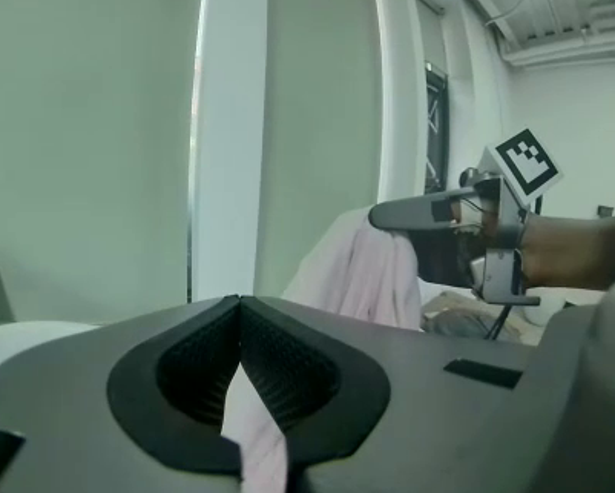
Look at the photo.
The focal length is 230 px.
Query: Which sits in front relative to the camera, the spot at pixel (42, 234) or the spot at pixel (442, 241)?
Result: spot at pixel (442, 241)
Query: Please compute the straight-line distance between the spot at pixel (42, 234) and the spot at pixel (442, 241). In cm, please.
Result: 113.3
Query: Along the viewing direction, how far away is the spot at pixel (203, 11) in cm?
Result: 54.9
Query: Between the spot at pixel (252, 29) and the spot at pixel (203, 11), what's the distance in cm?
Result: 26.2
Query: is the spot at pixel (112, 197) closer than 40 centimetres to the camera
Write 1 for yes and 0 for no.
Result: 0
Query: Check whether the distance from the camera to the spot at pixel (32, 241) is below 35 centimetres. Write 1 for yes and 0 for no.
Result: 0
Query: Give me the depth of the spot at pixel (252, 29). In cm, please.
Result: 58.1
